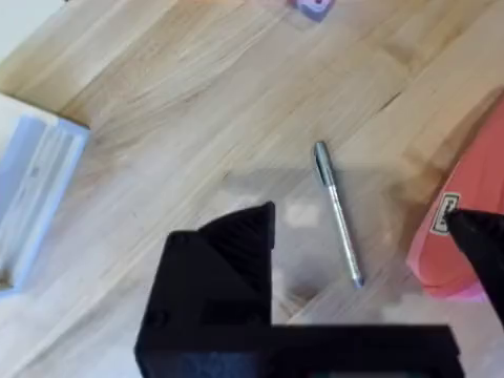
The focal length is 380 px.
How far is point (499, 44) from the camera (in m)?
0.374
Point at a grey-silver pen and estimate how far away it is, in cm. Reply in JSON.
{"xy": [323, 162], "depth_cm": 36.7}
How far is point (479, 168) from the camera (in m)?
0.306
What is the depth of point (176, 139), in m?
0.389
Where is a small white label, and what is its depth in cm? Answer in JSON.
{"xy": [452, 197], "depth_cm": 32.0}
